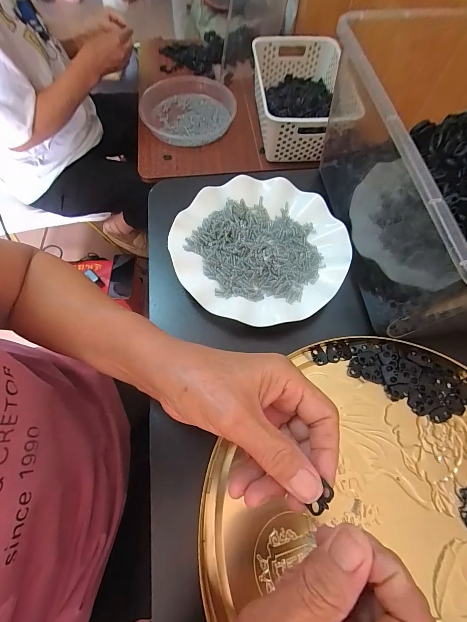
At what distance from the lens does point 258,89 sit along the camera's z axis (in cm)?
72.2

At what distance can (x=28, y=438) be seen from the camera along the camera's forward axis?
20.8 centimetres

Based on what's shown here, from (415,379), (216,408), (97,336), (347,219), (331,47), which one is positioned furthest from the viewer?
(331,47)

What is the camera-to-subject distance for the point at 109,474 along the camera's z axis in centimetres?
31.9

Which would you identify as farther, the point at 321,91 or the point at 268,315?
the point at 321,91

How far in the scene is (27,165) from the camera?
0.731m

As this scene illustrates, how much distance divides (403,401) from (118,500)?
313 millimetres

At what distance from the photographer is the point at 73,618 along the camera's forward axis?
0.274 meters

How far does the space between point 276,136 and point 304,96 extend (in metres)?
0.200

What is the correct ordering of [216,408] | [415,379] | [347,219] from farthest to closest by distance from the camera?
1. [347,219]
2. [415,379]
3. [216,408]

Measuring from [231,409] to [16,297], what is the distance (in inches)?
9.15

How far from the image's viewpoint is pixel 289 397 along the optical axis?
0.590 ft

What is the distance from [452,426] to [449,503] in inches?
2.43

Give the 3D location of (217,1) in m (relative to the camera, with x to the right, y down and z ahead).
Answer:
(-0.057, -1.135, 1.050)

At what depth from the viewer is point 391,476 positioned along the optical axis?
239 millimetres

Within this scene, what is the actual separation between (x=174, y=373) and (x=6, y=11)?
2.765ft

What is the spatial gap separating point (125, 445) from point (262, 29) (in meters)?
1.200

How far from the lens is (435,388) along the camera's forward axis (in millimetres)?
266

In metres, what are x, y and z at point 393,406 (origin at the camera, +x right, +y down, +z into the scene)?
(0.146, 0.087, 0.262)

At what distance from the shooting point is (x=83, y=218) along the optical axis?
84.5 cm

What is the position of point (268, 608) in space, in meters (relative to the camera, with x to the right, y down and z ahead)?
(0.016, 0.134, 0.129)

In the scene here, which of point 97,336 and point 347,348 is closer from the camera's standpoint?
point 97,336
